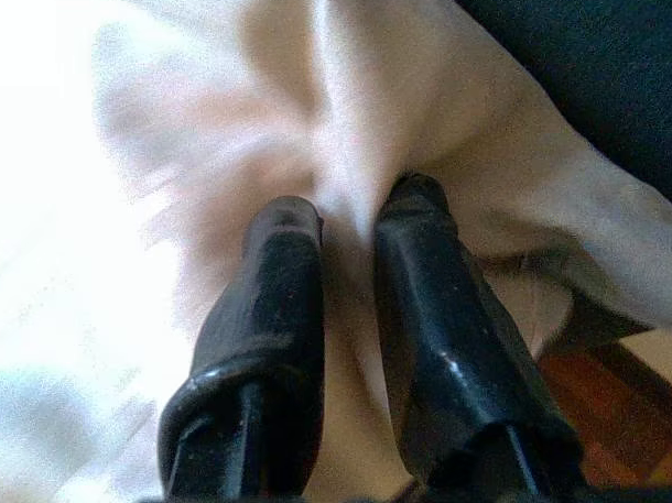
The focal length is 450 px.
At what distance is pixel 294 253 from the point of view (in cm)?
6.5

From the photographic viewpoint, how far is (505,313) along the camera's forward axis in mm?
62

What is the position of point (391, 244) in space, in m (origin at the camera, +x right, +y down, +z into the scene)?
(0.009, -0.001, 0.070)

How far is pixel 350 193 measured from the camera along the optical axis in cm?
8.1

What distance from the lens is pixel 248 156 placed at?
8.9 centimetres

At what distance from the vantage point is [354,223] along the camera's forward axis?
0.081 meters

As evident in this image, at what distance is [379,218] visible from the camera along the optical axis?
77mm

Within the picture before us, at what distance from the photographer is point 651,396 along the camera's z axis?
0.848 meters

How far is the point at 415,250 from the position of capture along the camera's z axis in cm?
6.6

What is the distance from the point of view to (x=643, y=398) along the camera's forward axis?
0.848 meters
